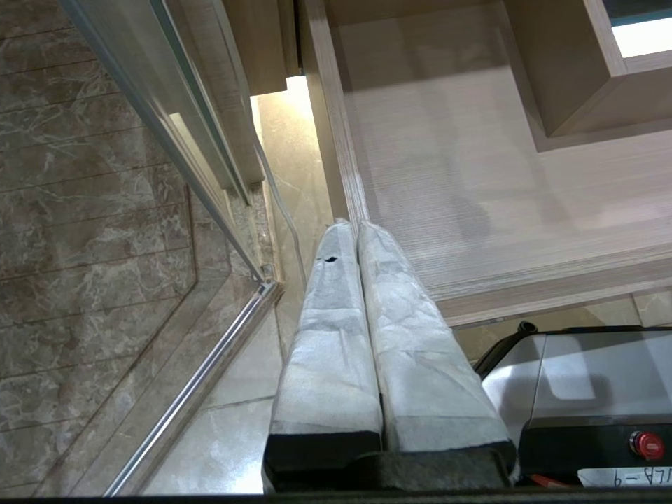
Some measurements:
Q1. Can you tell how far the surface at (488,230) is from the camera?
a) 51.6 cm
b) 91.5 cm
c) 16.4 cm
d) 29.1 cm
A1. a

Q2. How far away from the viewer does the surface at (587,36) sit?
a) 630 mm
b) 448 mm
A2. b

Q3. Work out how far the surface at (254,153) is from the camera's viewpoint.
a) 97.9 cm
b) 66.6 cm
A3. b

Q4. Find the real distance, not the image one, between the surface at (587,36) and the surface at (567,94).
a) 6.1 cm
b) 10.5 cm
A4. a

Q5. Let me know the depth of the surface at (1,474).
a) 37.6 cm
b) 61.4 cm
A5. b

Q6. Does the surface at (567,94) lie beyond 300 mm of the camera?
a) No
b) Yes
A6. b

